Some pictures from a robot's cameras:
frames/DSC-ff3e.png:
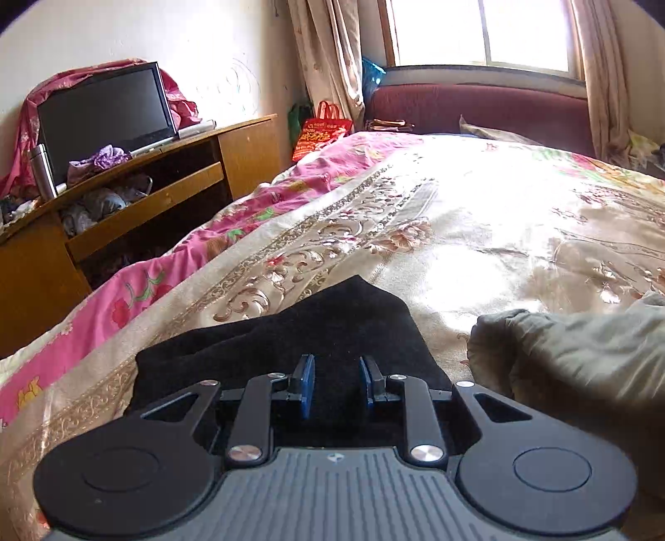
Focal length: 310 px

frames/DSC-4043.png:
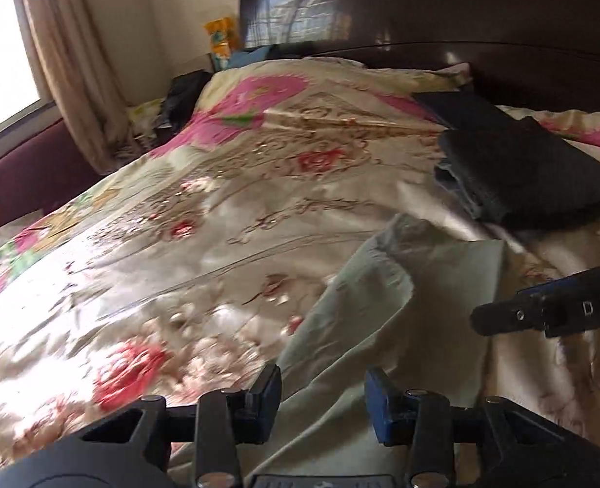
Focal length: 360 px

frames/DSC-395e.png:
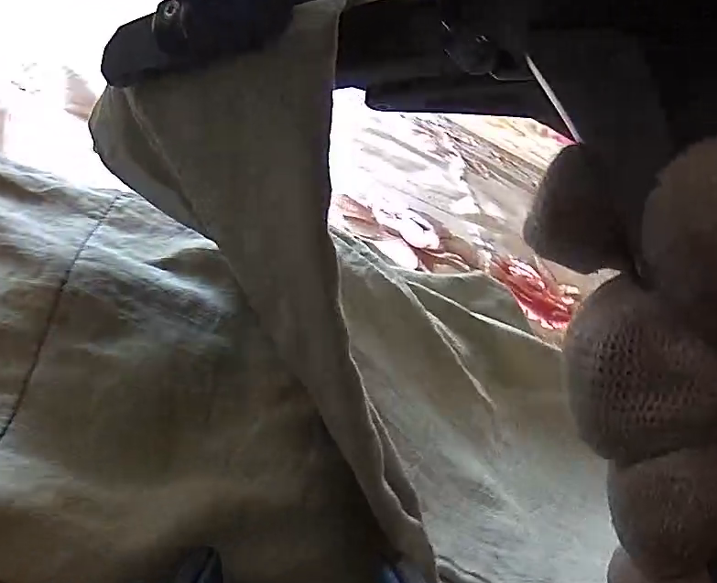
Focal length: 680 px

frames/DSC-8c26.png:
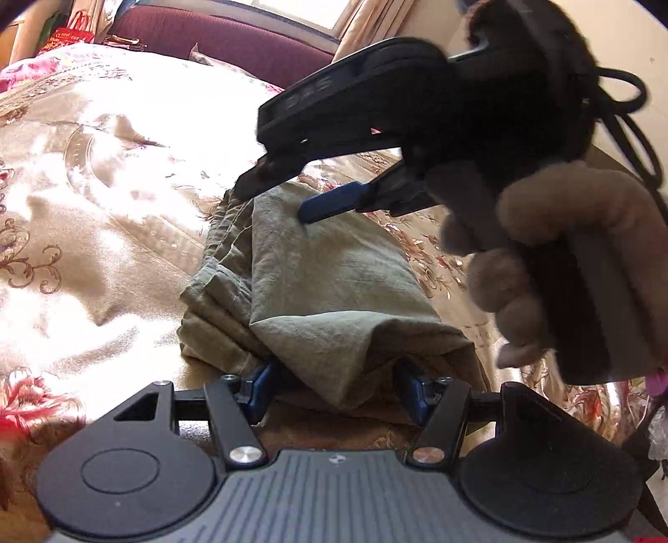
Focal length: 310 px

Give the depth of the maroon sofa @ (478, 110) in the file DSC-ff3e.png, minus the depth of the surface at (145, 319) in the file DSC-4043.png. 1.24 metres
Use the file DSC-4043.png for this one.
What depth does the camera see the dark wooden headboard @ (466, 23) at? 0.74 metres
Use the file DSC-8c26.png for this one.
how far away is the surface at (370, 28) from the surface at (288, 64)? 0.64 metres
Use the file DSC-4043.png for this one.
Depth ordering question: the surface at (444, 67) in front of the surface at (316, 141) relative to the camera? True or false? false
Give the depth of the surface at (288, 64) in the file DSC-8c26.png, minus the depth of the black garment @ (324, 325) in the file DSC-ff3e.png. 1.49 metres
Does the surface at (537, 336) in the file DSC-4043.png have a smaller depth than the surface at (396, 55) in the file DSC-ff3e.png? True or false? true
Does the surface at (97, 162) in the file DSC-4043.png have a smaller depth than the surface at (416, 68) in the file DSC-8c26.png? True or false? false
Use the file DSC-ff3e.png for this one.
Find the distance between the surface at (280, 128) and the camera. 2.02 metres
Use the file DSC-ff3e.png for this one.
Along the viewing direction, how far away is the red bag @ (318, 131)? 1.95 metres
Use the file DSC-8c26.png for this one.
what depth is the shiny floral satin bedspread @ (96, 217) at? 0.20 metres
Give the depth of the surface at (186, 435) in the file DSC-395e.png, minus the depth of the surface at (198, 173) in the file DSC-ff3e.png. -0.78 metres
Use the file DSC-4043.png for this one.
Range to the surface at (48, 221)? 0.86 metres
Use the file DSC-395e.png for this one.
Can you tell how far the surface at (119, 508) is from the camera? 0.14 metres
